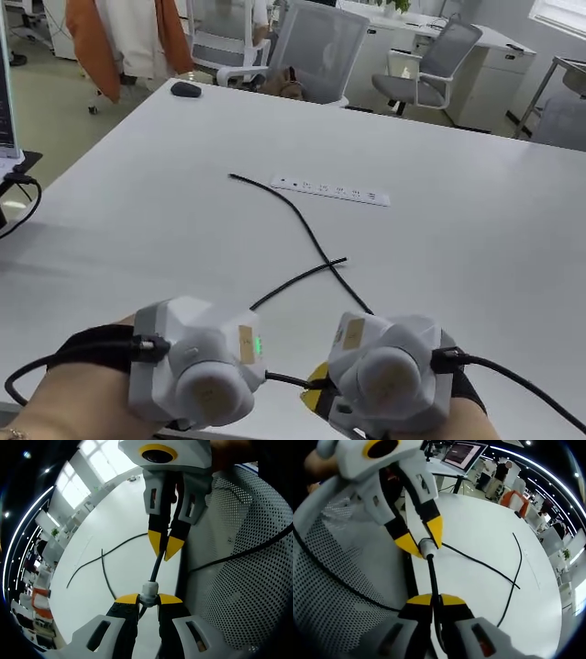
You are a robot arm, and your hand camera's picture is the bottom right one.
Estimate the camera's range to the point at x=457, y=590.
24.8 centimeters.
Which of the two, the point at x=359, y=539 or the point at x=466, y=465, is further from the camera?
The point at x=466, y=465.
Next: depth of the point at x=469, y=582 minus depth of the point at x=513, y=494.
-132.8 centimeters.
